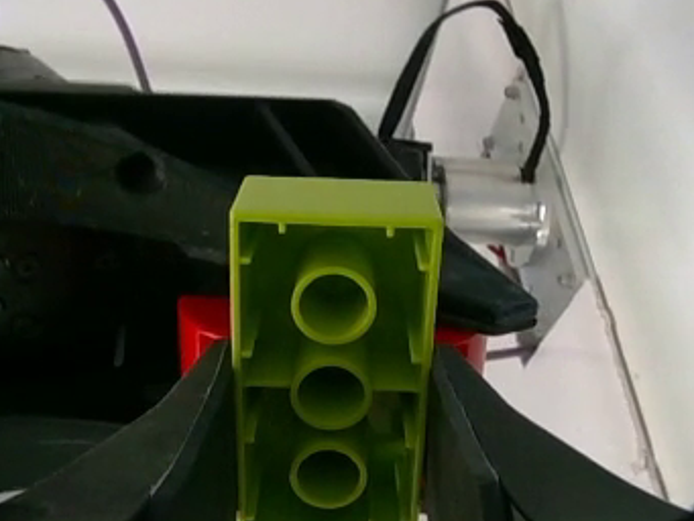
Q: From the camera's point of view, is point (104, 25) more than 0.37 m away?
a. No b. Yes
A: b.
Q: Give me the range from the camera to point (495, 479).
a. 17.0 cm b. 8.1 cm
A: b.
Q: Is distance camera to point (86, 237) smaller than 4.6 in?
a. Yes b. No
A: b.
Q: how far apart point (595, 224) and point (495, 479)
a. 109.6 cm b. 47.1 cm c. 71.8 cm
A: b.
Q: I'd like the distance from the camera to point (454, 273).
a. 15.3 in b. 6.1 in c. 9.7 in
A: b.
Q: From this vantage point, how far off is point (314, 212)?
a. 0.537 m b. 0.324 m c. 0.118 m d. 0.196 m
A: c.
